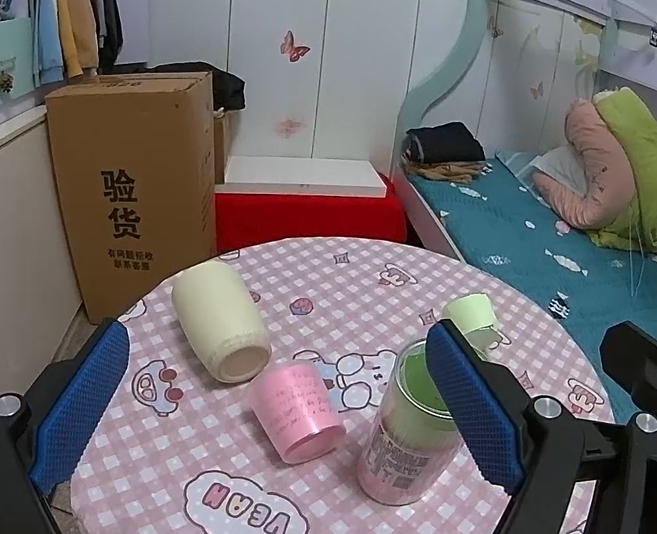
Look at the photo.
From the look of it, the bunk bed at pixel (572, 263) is 1166 mm from the camera.
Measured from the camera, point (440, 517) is 273 mm away.
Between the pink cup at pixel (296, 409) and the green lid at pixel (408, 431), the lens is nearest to the green lid.
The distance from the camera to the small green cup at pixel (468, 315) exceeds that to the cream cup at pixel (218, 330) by 71 mm.
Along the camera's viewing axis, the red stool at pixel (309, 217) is 1504 mm out.
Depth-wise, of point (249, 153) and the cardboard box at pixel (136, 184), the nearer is the cardboard box at pixel (136, 184).
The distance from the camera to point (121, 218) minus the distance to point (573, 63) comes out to -564 mm.
